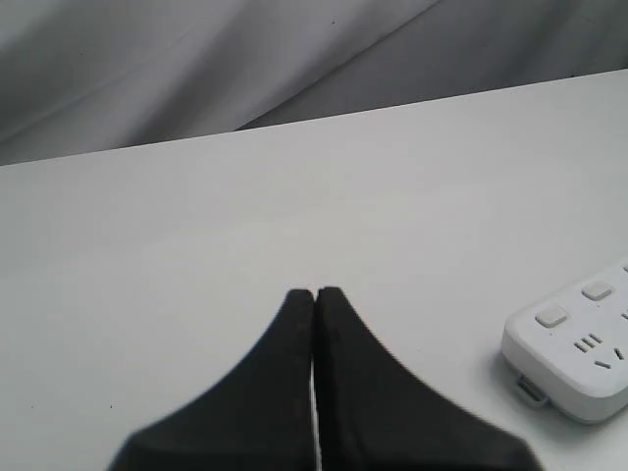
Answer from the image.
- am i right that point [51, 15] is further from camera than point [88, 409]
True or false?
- True
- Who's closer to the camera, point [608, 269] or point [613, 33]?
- It's point [608, 269].
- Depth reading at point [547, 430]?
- Maybe 10.7 in.
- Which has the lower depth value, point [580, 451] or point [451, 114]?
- point [580, 451]
